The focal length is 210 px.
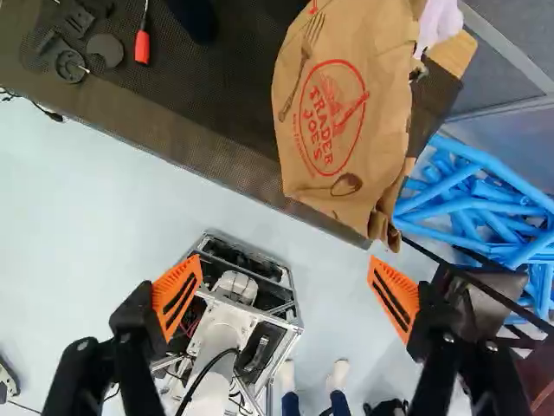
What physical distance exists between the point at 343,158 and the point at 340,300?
1309mm

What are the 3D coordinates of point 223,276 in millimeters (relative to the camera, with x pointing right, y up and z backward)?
(-247, -238, -816)

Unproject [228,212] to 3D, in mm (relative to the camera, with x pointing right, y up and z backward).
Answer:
(-338, 24, -1219)

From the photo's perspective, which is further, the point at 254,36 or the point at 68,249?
the point at 68,249

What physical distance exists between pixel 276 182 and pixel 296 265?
2.909ft

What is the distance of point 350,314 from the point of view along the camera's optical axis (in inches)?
57.28

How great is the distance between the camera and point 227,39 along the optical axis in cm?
45.9

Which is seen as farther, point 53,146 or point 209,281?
point 53,146

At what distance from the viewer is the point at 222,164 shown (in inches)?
20.78

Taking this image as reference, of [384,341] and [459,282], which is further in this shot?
[384,341]

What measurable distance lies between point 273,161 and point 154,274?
1202 millimetres

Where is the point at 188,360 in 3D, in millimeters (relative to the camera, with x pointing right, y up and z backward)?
(-361, -530, -752)

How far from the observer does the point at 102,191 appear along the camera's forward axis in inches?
44.99

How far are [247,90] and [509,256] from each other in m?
1.591

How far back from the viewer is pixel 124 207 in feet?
3.849

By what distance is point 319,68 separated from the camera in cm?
33.5

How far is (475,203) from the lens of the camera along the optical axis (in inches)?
42.71

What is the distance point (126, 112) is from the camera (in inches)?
18.92

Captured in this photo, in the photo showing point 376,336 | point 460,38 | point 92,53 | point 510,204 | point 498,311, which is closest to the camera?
point 92,53

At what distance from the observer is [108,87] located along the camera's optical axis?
0.464 m

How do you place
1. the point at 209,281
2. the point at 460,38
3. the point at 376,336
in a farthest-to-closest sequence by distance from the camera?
the point at 376,336
the point at 209,281
the point at 460,38

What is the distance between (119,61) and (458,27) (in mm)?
689

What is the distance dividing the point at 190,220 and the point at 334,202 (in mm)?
1112
